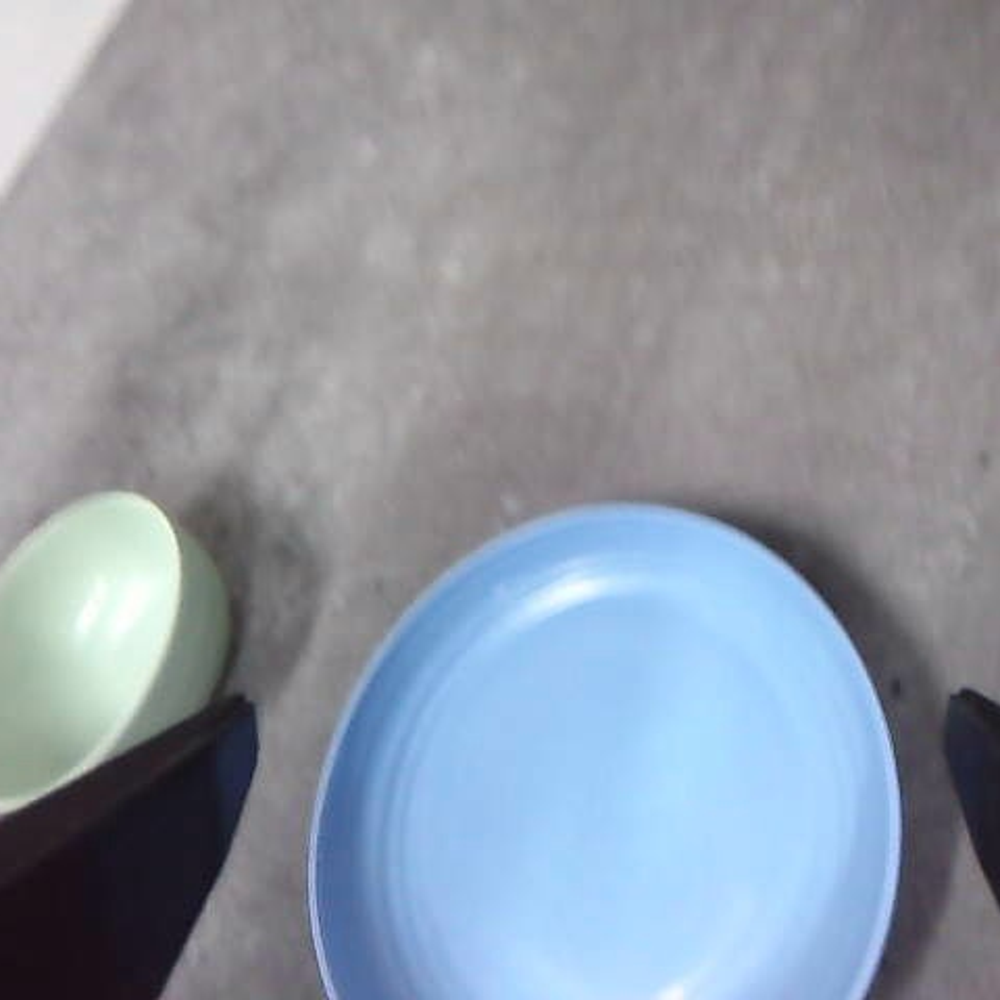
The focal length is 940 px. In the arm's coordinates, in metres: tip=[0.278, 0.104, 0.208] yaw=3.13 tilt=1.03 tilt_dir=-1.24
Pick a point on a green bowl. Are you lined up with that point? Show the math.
Green bowl: at (84, 646)
Going straight down, the gripper lands at: (933, 924)
Offset right in the image ≈ -0.376 m
Offset up in the image ≈ 0.147 m
Image right, in the arm's axes = (cos(yaw), sin(yaw)) = (cos(3.13), sin(3.13)) = (-1.000, 0.012)
Image up, in the arm's axes = (-sin(yaw), cos(yaw)) = (-0.012, -1.000)
Move = offset right × image right + offset up × image up = -0.376 × (-1.000, 0.012) + 0.147 × (-0.012, -1.000) = (0.374, -0.152) m
New position = tip + move = (0.278, 0.104) + (0.374, -0.152) = (0.652, -0.048) m
Length of the move = √(0.374² + (-0.152)²) = 0.404 m
Lined up (within 0.02 m)? 0.404 ≥ 0.02, so no
